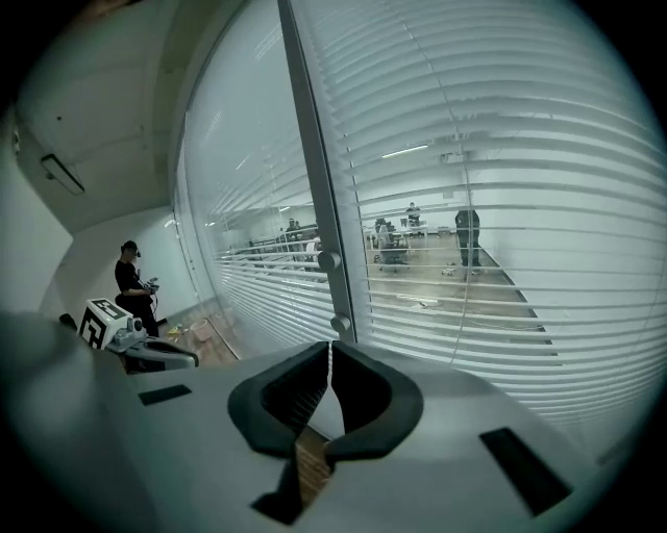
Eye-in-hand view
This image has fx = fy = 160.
Is the point at (217, 240) nearer than 1000mm to the camera or not? (yes/no)
yes
From the camera's viewpoint, is the point at (229, 203) closer in than the point at (317, 188)? (yes/no)
no
If I'm looking through this camera, how far away is the point at (380, 277)? (in mm) Number only.
244
How much distance separates the camera from the point at (356, 231)? (in mm) Number only.
243
